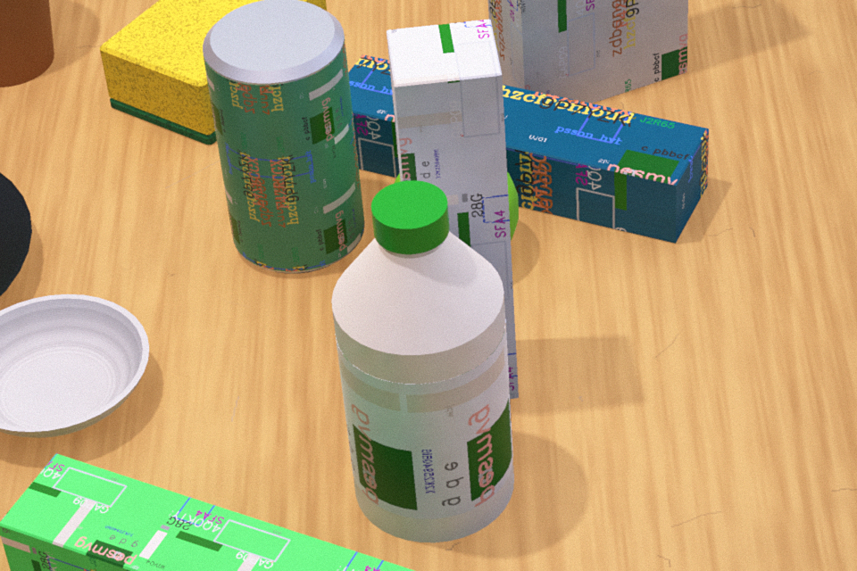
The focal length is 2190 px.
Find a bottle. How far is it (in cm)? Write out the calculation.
Pixel: (424, 373)
Edge pixels: (339, 366), (507, 356)
Size in pixels = sqrt((507 - 339)^2 + (366 - 356)^2) = 168 px
Real size: about 6.8 cm
Distance = focal length * real size / size in pixels = 2190 * 6.8 / 168 = 88.6 cm
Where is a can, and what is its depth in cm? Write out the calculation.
Pixel: (286, 134)
Edge pixels: (218, 146), (354, 125)
Size in pixels = sqrt((354 - 218)^2 + (146 - 125)^2) = 138 px
Real size: about 6.5 cm
Distance = focal length * real size / size in pixels = 2190 * 6.5 / 138 = 103.2 cm
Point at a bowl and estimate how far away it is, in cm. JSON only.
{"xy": [66, 363], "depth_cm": 102.6}
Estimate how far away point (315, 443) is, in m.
0.981
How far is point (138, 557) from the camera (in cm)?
88.9
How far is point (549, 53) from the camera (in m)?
1.124
